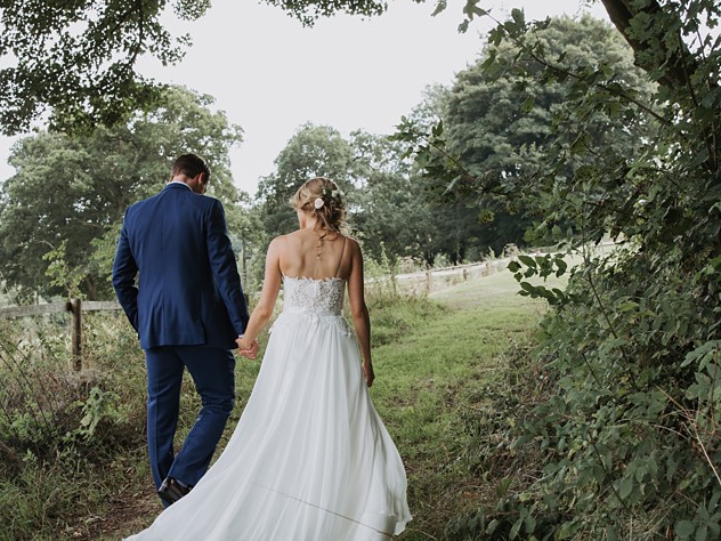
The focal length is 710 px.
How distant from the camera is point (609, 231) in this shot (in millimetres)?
3732

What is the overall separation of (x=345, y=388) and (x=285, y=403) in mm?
348

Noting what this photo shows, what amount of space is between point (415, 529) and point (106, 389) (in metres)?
3.88

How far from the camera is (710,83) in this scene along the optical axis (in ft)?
10.2

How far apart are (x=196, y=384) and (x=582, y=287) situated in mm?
2729

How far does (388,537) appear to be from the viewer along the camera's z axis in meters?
3.67

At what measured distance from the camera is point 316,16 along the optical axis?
12.0 meters

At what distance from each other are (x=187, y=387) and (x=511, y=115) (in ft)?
111

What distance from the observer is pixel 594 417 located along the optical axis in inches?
117

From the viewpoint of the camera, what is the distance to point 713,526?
6.47 feet

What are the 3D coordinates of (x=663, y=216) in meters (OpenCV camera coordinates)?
(1.34, -0.23, 3.29)

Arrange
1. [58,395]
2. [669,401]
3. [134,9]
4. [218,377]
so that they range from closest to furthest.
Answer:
1. [669,401]
2. [218,377]
3. [58,395]
4. [134,9]

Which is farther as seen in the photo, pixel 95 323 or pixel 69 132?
pixel 69 132

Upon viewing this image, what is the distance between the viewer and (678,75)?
3456mm

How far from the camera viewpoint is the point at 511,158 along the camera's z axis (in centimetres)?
413

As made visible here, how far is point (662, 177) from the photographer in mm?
3317

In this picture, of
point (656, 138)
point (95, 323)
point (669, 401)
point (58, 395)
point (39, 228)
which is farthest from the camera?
point (39, 228)

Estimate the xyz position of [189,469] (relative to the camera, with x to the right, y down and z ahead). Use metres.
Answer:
(-1.14, 1.33, 4.58)

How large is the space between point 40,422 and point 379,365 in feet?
15.6

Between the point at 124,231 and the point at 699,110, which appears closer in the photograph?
the point at 699,110

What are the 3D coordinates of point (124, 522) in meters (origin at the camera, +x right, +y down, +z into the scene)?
(-1.69, 1.80, 4.85)

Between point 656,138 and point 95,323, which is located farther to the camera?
point 95,323

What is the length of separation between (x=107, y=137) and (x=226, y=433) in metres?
31.8
